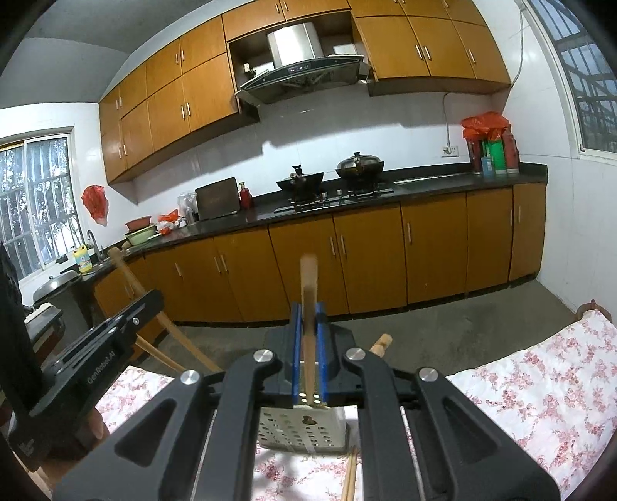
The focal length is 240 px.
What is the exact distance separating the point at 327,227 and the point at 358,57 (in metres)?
1.08

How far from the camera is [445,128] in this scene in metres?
1.46

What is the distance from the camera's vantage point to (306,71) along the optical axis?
1.14 meters

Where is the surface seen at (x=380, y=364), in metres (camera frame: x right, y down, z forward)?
(0.026, 0.040, 0.073)

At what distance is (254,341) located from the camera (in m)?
1.52

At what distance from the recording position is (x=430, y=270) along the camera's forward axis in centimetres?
130.1

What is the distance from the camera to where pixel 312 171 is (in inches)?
69.21

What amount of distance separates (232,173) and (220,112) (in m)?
0.59

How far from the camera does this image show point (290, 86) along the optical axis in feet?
4.38

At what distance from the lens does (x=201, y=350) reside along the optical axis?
149.3 cm

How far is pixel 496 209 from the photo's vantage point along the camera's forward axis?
1.09 m

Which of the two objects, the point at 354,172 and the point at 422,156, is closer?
the point at 354,172

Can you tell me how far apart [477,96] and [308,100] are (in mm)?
1463

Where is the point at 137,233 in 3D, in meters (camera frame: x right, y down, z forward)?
(-1.637, -0.175, 1.864)

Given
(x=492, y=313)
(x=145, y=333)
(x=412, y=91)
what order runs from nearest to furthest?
(x=492, y=313), (x=412, y=91), (x=145, y=333)

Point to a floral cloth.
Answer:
(540, 385)

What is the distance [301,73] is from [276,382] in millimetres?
1567

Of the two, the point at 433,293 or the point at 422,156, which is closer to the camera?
the point at 433,293
